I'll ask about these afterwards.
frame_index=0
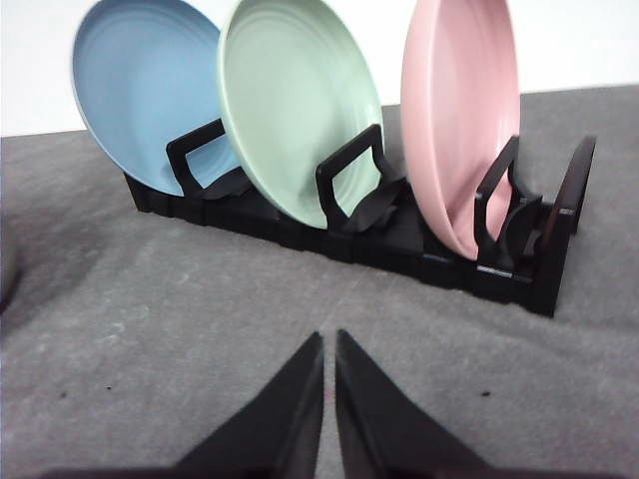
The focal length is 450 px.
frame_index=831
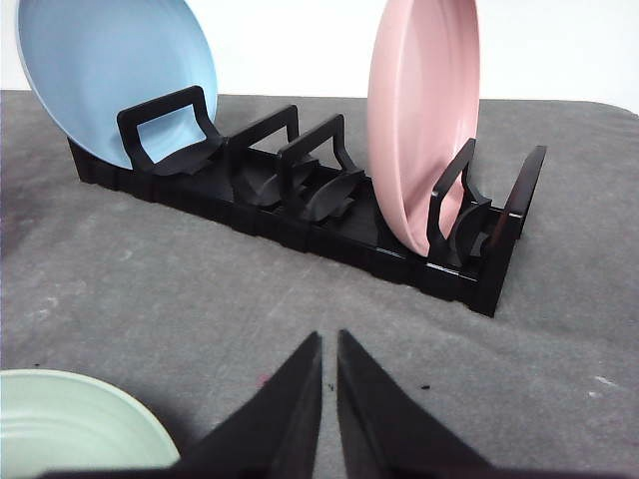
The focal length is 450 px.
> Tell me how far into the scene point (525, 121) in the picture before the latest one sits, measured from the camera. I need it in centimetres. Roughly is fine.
57 cm
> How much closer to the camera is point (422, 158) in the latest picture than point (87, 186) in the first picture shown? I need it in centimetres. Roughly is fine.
18 cm
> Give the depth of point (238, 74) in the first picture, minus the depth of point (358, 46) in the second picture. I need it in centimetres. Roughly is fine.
-33 cm
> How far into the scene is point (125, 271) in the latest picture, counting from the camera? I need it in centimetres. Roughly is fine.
33 cm
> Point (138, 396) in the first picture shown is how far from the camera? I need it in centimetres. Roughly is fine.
27 cm
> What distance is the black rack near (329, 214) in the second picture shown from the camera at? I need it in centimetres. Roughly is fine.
37 cm
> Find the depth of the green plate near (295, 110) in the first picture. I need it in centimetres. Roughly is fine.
39 cm
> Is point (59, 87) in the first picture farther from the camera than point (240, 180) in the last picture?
yes
